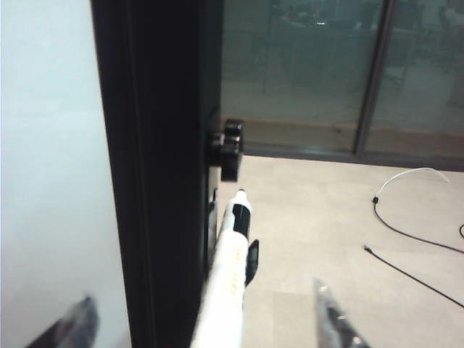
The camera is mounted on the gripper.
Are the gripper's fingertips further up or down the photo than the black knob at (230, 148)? Down
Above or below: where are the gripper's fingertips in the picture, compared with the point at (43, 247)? Below
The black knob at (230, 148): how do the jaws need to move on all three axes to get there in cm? Right 0.6 cm, up 3.1 cm, forward 3.6 cm
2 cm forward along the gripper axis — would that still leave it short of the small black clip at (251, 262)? Yes
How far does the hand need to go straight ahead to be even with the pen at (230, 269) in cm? Around 2.6 cm
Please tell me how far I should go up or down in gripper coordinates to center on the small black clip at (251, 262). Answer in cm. Down 2.0 cm
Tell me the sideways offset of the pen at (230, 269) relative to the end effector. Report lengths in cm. Right 0.6 cm
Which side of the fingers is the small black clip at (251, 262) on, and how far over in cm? Right 1.5 cm
